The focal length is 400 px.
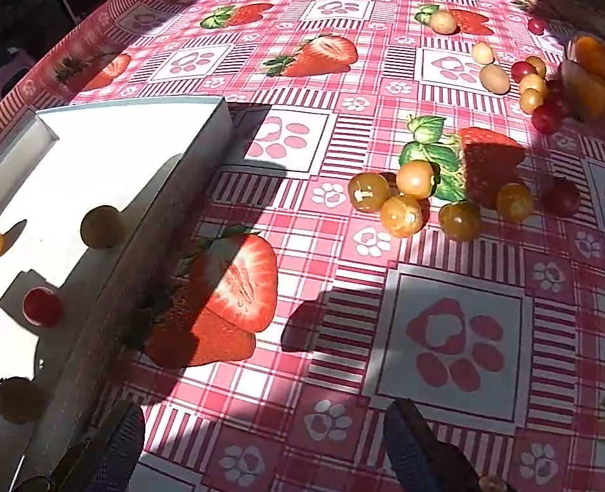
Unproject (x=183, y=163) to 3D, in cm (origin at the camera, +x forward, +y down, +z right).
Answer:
(21.1, -4.7, -6.4)

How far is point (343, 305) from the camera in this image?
18.6 centimetres

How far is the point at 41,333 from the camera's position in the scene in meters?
0.193

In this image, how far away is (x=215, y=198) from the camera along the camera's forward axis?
23.7cm

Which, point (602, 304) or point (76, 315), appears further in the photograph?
point (76, 315)

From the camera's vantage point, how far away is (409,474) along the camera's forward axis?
3.41 inches

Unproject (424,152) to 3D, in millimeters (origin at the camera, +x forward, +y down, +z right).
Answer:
(240, -60, 77)

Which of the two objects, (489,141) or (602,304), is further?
(489,141)

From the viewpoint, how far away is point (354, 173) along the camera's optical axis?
236mm

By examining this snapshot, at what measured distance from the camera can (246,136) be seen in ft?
0.882

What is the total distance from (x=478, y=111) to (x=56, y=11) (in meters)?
2.102

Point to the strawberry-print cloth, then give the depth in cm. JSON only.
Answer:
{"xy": [455, 328], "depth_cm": 17.2}

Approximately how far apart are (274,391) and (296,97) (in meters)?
0.215

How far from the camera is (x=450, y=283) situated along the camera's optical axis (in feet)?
0.608

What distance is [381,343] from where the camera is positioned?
0.565 feet

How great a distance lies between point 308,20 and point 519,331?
14.40 inches

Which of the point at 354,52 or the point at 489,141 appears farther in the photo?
the point at 354,52

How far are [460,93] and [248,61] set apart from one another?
0.187 meters
